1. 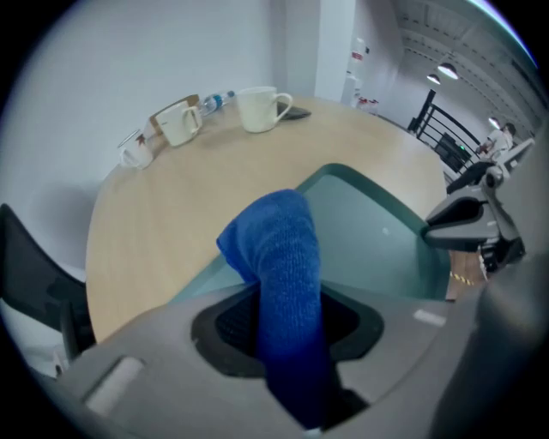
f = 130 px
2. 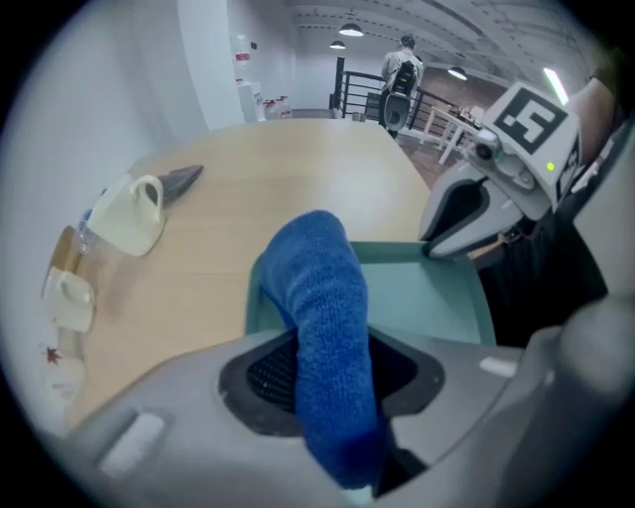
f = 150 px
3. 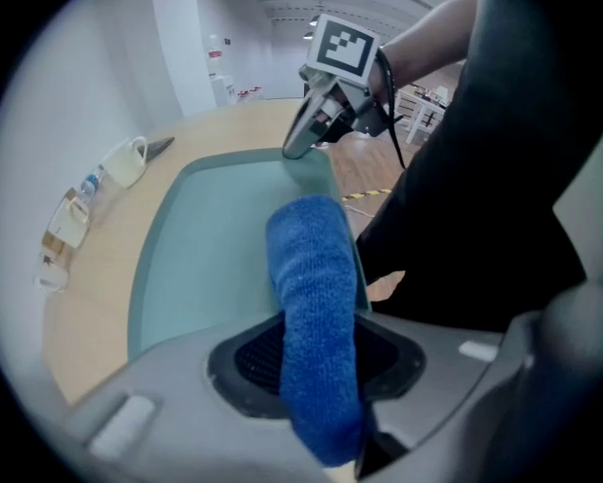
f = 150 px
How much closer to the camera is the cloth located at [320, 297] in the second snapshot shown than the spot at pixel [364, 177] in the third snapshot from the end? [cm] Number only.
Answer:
9.1
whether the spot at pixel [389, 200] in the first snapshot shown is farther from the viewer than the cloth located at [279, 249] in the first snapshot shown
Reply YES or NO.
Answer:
YES.
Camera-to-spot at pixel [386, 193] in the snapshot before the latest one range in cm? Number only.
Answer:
19.9
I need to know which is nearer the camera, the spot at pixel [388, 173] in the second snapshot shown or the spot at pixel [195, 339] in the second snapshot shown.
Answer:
spot at pixel [195, 339] in the second snapshot shown
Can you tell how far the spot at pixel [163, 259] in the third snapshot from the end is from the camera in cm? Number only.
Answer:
13.1
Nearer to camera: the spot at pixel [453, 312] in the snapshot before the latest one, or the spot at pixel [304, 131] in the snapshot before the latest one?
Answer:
spot at pixel [453, 312] in the snapshot before the latest one
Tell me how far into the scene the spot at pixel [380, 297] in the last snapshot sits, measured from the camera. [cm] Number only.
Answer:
82.3
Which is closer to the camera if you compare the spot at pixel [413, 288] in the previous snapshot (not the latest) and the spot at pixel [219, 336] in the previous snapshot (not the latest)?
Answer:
spot at pixel [219, 336] in the previous snapshot (not the latest)
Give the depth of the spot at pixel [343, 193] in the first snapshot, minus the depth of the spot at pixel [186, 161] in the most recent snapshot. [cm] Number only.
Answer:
-6.0
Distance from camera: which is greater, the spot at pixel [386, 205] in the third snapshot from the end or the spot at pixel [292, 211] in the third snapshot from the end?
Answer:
spot at pixel [386, 205] in the third snapshot from the end
